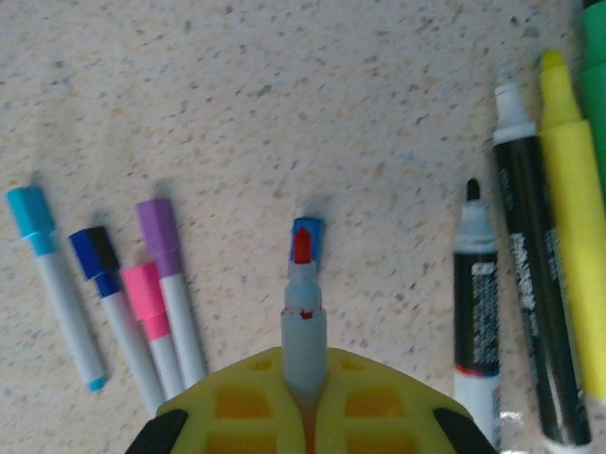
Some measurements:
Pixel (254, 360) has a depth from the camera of 0.08 m.
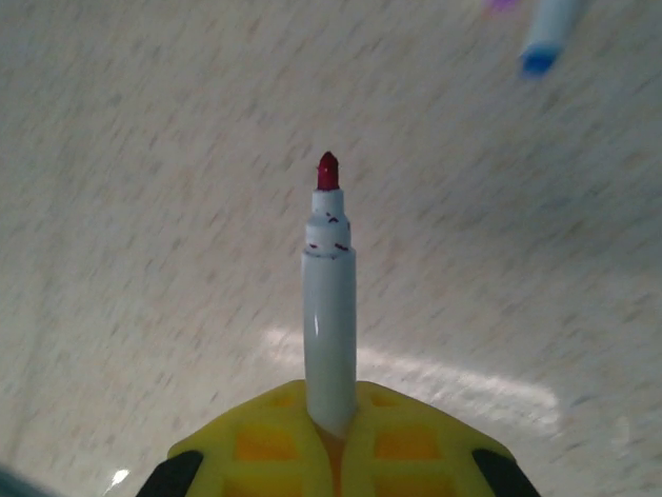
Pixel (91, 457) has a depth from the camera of 0.25 m.
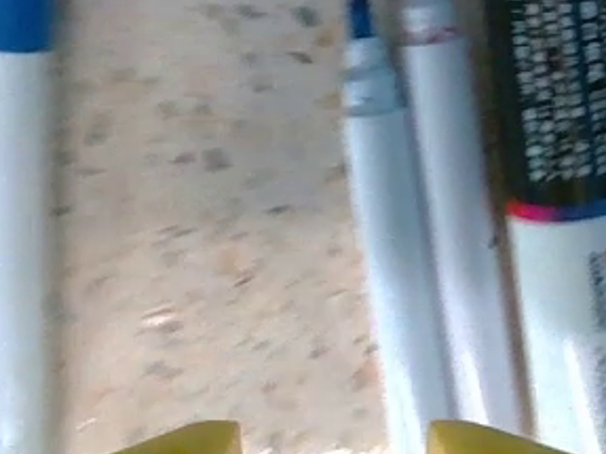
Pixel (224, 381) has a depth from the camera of 0.13 m.
